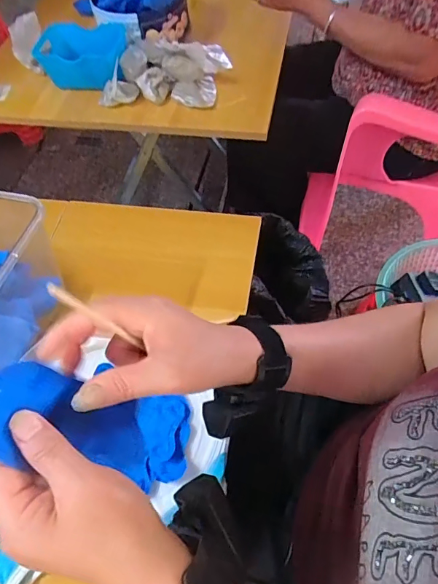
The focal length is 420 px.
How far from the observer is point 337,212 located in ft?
3.926

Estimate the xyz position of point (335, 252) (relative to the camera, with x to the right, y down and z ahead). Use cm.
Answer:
(31.0, -10.4, 112.6)

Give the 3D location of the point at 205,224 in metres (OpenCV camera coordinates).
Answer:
(-0.018, -0.092, 0.590)

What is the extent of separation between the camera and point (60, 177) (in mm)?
1379

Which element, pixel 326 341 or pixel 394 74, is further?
pixel 394 74

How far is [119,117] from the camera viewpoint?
75.0cm

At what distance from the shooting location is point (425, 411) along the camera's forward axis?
277 millimetres

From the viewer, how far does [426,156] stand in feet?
2.604

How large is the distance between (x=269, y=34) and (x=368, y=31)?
24.5 centimetres

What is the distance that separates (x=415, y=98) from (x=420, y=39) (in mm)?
127

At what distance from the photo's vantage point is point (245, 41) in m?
0.889

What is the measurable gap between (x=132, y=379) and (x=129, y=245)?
1.073 ft

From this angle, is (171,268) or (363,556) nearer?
(363,556)

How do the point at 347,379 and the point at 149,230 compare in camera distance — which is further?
the point at 149,230

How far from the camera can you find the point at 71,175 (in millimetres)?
1373

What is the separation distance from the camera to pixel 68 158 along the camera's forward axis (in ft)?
4.606

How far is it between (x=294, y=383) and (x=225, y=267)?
9.04 inches

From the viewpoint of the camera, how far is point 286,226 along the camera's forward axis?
858 millimetres

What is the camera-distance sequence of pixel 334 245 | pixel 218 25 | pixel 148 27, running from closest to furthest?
pixel 148 27
pixel 218 25
pixel 334 245

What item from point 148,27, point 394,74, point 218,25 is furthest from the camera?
point 218,25

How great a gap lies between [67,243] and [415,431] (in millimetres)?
471

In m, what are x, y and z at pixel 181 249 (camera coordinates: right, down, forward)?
(-0.051, -0.057, 0.578)

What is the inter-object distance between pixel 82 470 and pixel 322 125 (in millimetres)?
764
